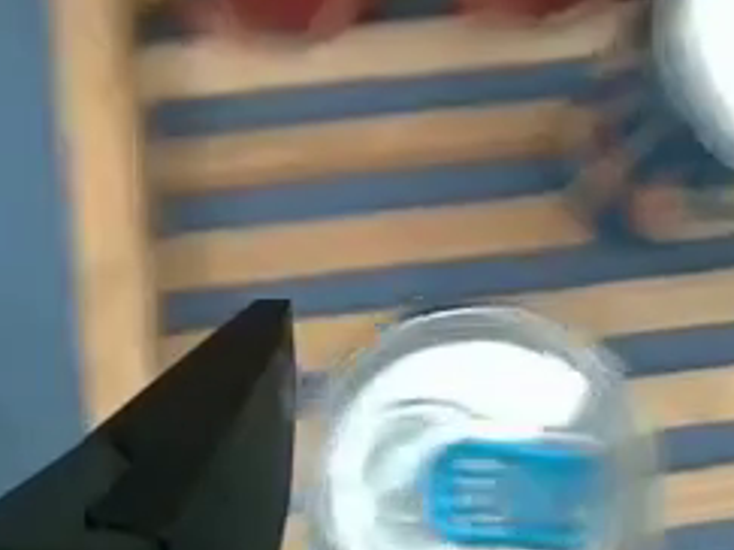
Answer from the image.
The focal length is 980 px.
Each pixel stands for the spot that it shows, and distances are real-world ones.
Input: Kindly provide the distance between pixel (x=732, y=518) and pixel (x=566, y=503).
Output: Close to 86 mm.
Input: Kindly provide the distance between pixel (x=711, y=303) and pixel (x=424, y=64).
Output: Close to 107 mm.
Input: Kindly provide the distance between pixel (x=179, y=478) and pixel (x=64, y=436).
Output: Close to 228 mm.
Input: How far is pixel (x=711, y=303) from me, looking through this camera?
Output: About 274 mm.
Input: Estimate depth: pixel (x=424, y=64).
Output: It's about 282 mm away.
